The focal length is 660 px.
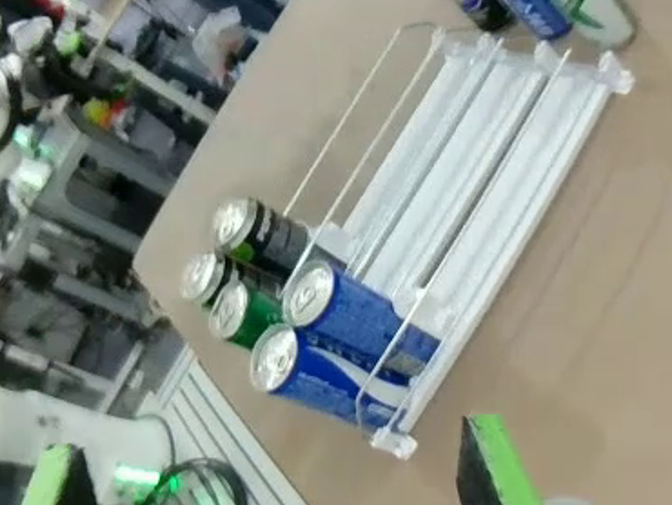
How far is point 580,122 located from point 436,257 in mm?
175

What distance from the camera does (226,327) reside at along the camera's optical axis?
0.536 m

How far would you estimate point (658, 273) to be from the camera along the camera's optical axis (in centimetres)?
43.7

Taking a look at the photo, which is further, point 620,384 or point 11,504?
point 11,504

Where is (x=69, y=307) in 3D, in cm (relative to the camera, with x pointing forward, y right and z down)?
(329.9, -140.6, 29.0)

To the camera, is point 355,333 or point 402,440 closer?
point 355,333

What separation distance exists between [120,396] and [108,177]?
1.003 m

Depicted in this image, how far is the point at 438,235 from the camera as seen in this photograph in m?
0.597

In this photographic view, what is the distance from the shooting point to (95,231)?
8.680ft

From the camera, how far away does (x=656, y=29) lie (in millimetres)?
516

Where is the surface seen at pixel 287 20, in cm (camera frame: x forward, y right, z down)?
(104.8, -7.7, -38.3)

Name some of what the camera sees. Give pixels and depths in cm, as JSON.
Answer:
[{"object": "rack", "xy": [485, 144], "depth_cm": 60.3}]

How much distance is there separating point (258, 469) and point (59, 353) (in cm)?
268.4

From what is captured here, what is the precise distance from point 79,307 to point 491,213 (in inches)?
118.51

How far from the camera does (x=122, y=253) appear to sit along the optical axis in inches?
112.93

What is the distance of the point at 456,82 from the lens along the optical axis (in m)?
0.671

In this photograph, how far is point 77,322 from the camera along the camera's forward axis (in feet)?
10.857
